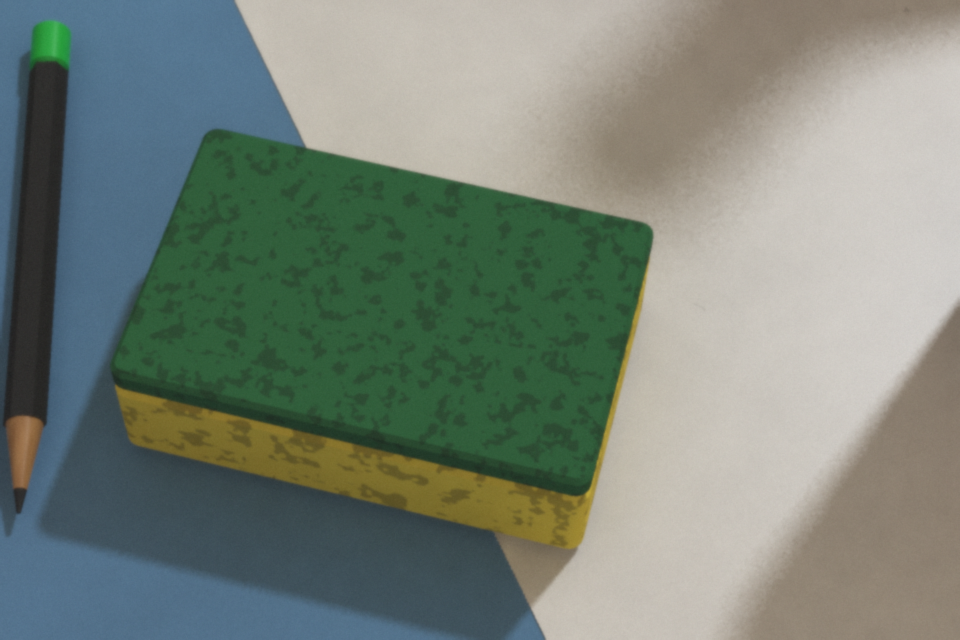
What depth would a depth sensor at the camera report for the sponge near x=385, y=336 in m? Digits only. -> 0.365
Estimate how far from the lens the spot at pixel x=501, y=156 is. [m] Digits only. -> 0.422
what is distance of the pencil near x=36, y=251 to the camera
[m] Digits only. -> 0.398
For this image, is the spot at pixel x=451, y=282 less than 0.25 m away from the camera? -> No
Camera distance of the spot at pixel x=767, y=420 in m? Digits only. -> 0.390
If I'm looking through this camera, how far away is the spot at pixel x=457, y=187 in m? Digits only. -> 0.383
